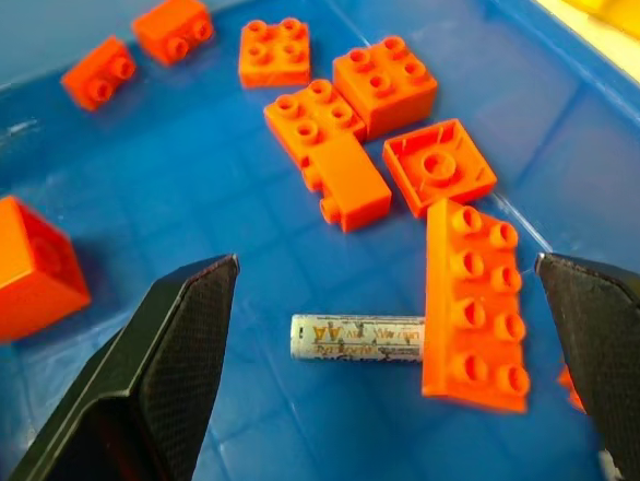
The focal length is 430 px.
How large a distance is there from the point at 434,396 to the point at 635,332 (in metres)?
0.069

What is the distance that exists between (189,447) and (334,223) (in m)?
0.103

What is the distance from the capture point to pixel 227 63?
0.666 feet

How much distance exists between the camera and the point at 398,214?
162mm

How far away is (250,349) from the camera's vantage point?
0.140 metres

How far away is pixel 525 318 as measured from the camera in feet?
0.474

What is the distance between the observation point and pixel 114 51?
0.192 m

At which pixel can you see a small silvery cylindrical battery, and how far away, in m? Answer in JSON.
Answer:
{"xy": [357, 337], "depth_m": 0.138}

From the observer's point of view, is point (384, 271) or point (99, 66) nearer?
point (384, 271)

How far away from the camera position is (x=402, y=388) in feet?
0.438

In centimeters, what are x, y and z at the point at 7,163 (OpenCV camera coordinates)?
(-13.1, -3.2, 17.8)

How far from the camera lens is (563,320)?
3.65 inches

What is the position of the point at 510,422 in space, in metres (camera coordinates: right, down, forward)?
(0.058, 0.055, 0.129)

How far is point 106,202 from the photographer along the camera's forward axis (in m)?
0.169

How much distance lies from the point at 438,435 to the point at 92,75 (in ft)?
0.649

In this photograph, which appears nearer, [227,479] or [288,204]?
[227,479]

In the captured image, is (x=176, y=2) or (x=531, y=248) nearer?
(x=531, y=248)

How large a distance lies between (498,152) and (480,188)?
0.082 feet
